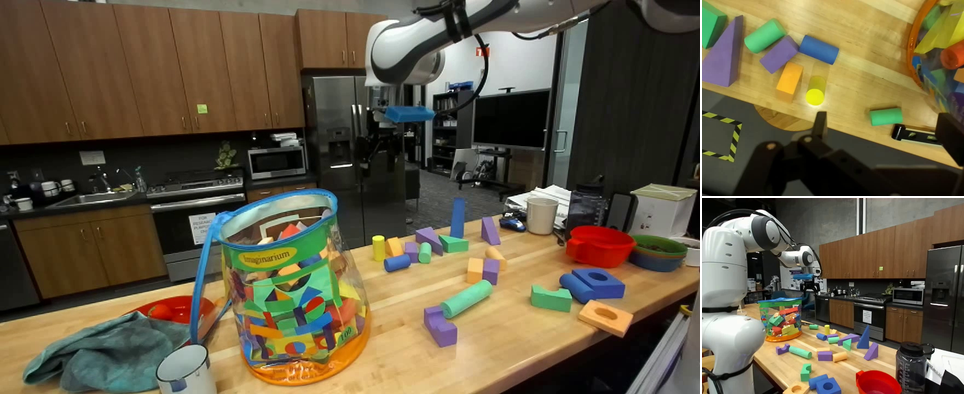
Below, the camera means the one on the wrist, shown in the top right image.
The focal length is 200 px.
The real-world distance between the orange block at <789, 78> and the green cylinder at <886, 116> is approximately 23.7 cm.
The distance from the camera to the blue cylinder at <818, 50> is 39.5 cm.
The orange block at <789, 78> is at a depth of 43.4 cm.
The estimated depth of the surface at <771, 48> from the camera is 43.8 cm.
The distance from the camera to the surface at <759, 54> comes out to 44.7 cm.
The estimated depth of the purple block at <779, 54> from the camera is 41.0 cm.
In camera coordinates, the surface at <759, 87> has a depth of 48.0 cm.
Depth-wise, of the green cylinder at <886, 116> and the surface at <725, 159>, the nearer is the green cylinder at <886, 116>.
